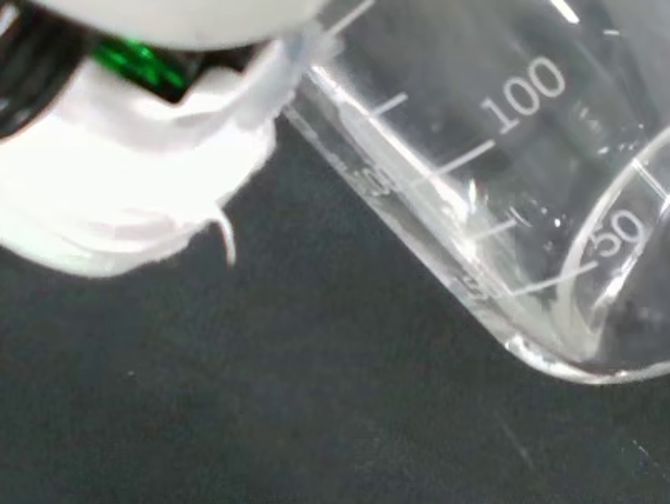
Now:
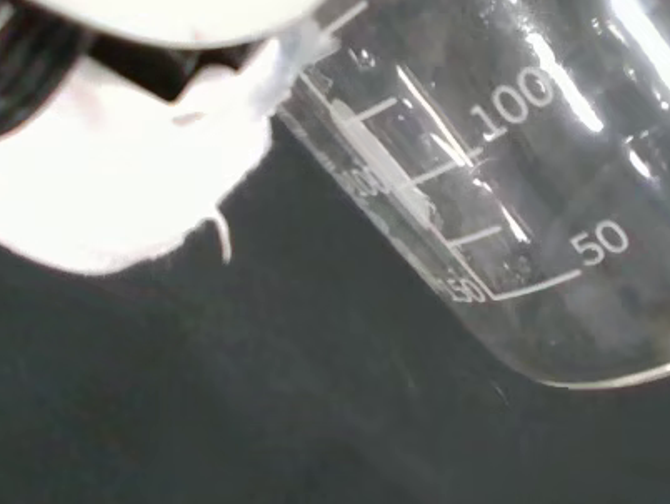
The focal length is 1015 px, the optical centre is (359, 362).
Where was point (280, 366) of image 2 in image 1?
[350, 443]
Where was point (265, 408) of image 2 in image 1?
[336, 495]
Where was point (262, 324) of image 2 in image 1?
[321, 396]
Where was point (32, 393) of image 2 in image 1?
[45, 503]
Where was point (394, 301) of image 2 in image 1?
[483, 354]
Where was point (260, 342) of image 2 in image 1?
[321, 418]
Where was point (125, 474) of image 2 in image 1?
out of view
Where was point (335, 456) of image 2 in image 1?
out of view
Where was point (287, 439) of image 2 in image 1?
out of view
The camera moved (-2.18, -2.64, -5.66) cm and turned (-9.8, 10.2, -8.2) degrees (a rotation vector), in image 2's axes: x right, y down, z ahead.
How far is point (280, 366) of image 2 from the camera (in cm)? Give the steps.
Same point in image 1: (350, 443)
Lens distortion: small
Without the rotation = (350, 443) rotated by (9.8, -10.2, 8.2) degrees = (168, 254)
Shift in x = 168 - 280 = -112 px
Pixels from centre = 168 - 359 = -191 px
Depth = (focal length · move right - pixels from centre · move ahead) / shift = (1015 · (-2.18) - (-191) · (-5.66)) / (-112) = (-2212.7 - 1081.06) / (-112) = -3293.76 / (-112) = 29.4 cm
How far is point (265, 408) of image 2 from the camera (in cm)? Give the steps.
Same point in image 1: (336, 495)
Lens distortion: small
Without the rotation = (336, 495) rotated by (9.8, -10.2, 8.2) degrees = (147, 304)
Shift in x = 147 - 265 = -118 px
Pixels from centre = 147 - 359 = -212 px
Depth = (focal length · move right - pixels from centre · move ahead) / shift = (1015 · (-2.18) - (-212) · (-5.66)) / (-118) = (-2212.7 - 1199.92) / (-118) = -3412.62 / (-118) = 28.9 cm
